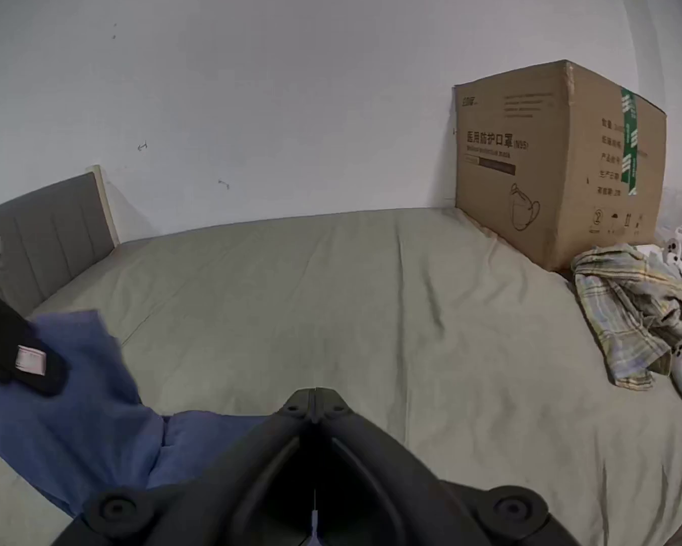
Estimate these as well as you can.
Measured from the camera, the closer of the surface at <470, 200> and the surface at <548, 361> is the surface at <548, 361>.
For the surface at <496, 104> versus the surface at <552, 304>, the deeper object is the surface at <496, 104>.
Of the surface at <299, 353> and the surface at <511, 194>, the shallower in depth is the surface at <299, 353>.
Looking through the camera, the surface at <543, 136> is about 535 mm away.
